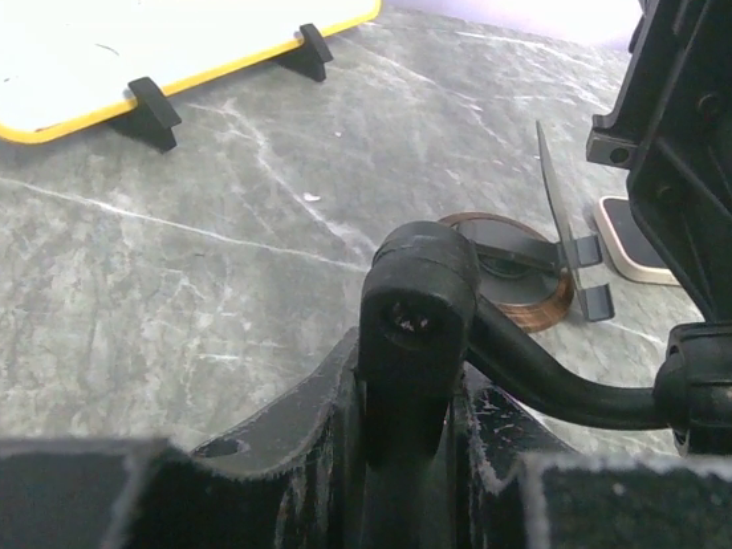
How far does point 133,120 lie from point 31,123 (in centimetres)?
5.8

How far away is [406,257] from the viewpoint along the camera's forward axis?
0.093 m

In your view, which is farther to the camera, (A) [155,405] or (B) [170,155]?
(B) [170,155]

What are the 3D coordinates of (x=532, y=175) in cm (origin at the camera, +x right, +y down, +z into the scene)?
(12.3, -7.3, 41.0)

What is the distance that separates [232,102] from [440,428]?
36.8 centimetres

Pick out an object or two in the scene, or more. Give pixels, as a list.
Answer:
- phone stand (554, 204)

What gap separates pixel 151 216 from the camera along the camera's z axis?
0.318 metres

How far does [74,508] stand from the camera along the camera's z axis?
0.114 feet

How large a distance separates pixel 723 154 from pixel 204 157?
0.292 meters

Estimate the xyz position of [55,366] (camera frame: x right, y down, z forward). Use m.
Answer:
(-0.125, 0.037, 0.248)

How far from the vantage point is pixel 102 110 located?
33.4 centimetres

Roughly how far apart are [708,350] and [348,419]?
0.293ft

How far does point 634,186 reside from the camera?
0.171m

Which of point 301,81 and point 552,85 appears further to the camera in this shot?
point 552,85

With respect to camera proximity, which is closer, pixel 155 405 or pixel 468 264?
pixel 468 264

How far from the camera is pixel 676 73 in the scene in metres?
0.151

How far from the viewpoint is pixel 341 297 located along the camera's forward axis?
0.297 metres

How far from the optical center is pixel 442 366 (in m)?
0.093
